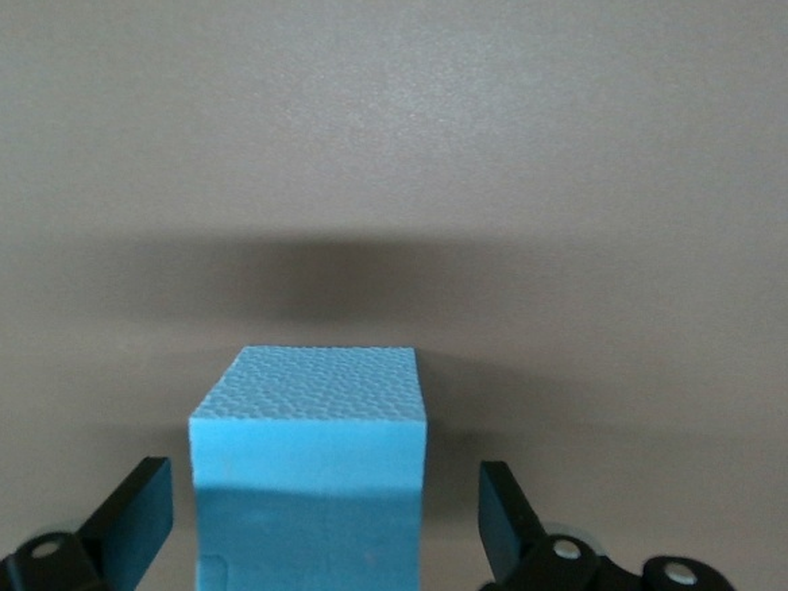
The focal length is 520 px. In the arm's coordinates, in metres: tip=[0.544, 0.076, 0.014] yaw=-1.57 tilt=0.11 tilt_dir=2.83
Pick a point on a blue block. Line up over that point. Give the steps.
Blue block: at (306, 436)
Where the gripper would land: (327, 470)
Offset right in the picture ≈ 0.000 m
Offset up in the picture ≈ 0.032 m
Picture right, in the arm's axes = (cos(yaw), sin(yaw)) = (cos(-1.57), sin(-1.57)) = (0.001, -1.000)
Picture up, in the arm's axes = (-sin(yaw), cos(yaw)) = (1.000, 0.001)
Move = offset right * picture right + offset up * picture up = 0.000 * (0.001, -1.000) + 0.032 * (1.000, 0.001) = (0.032, 0.000) m
New position = tip + move = (0.544, 0.076) + (0.032, 0.000) = (0.576, 0.076) m
Distance to move = sqrt(0.032^2 + 0.000^2) = 0.032 m
Lined up to begin with (within 0.02 m)? 0.032 >= 0.02, so no
